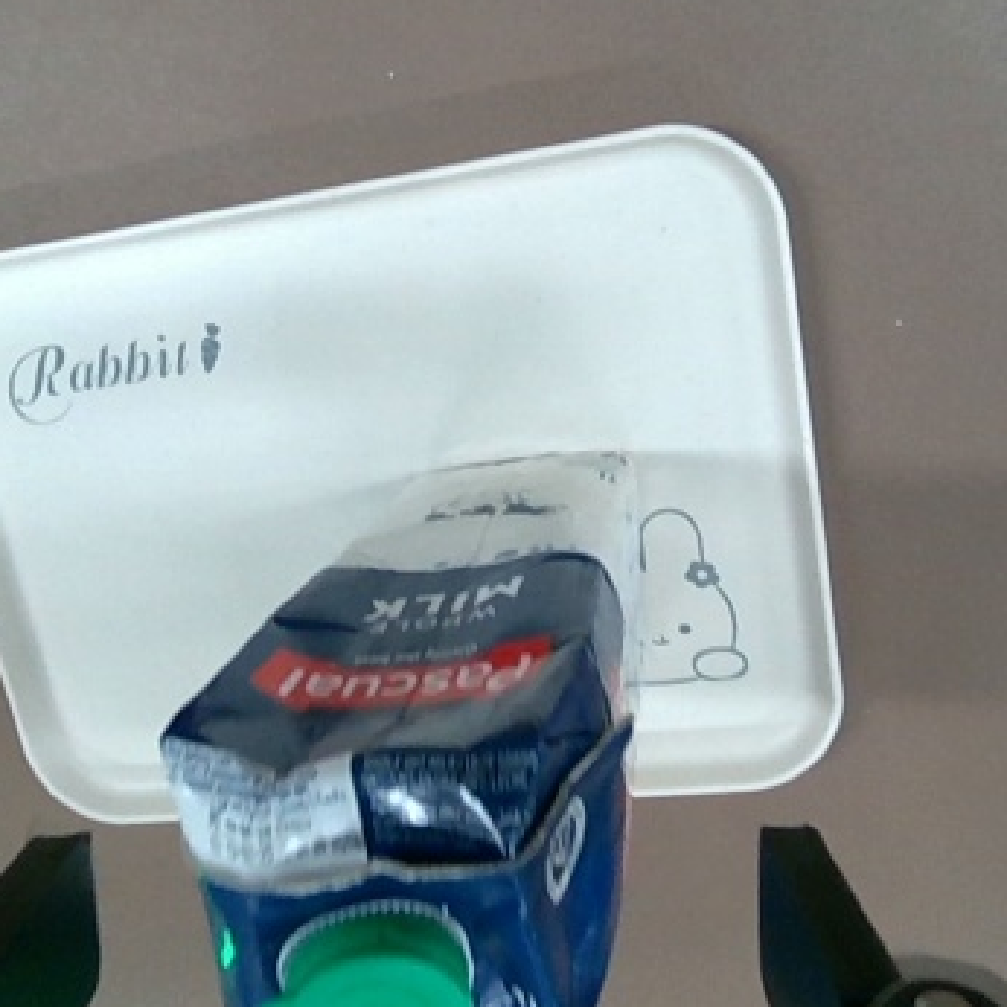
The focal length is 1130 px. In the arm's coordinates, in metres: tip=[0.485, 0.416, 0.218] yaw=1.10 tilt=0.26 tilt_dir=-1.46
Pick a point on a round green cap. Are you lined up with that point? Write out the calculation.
Round green cap: at (373, 1002)
Going straight down, the gripper lands at: (444, 811)
Offset right in the picture ≈ -0.007 m
Offset up in the picture ≈ -0.025 m
Picture right, in the arm's axes = (cos(yaw), sin(yaw)) = (cos(1.10), sin(1.10)) = (0.454, 0.891)
Picture up, in the arm's axes = (-sin(yaw), cos(yaw)) = (-0.891, 0.454)
Move = offset right · picture right + offset up · picture up = -0.007 · (0.454, 0.891) + (-0.025) · (-0.891, 0.454) = (0.019, -0.018) m
New position = tip + move = (0.485, 0.416) + (0.019, -0.018) = (0.504, 0.398) m
Distance to move = √(0.019² + (-0.018)²) = 0.026 m
Lined up (within 0.02 m)? 0.026 ≥ 0.02, so no
